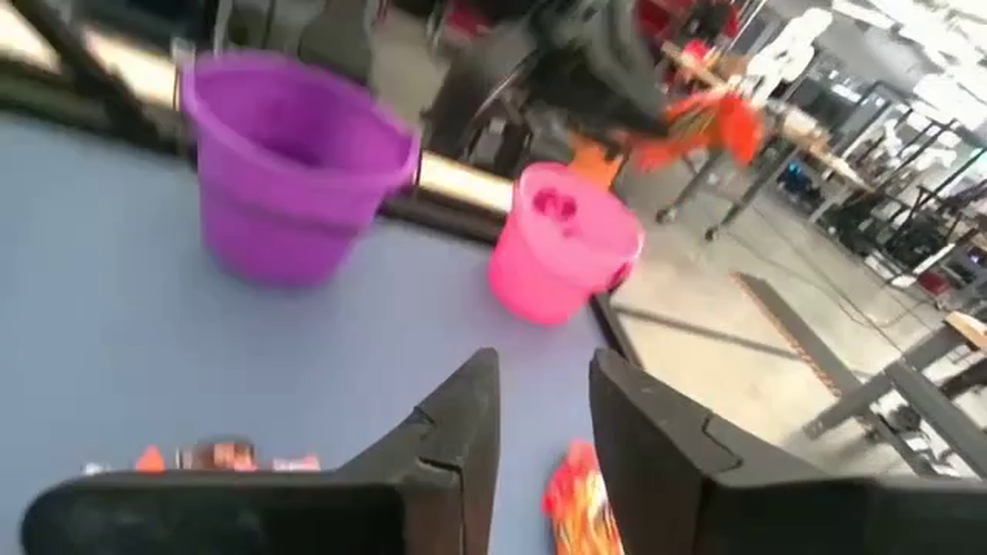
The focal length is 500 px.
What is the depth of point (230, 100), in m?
0.373
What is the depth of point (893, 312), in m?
4.722
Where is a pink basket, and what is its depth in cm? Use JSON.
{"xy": [574, 253], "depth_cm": 47.5}
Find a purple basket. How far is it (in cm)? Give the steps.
Location: (306, 151)
Endpoints: (204, 236), (336, 77)
Size in pixels = √((336 − 204)² + (236 − 77)²) = 207 px
Actual size ≈ 16.7 cm
Distance = focal length × actual size ÷ size in pixels = 500 × 16.7 ÷ 207 = 40.3 cm
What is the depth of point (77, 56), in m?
0.389
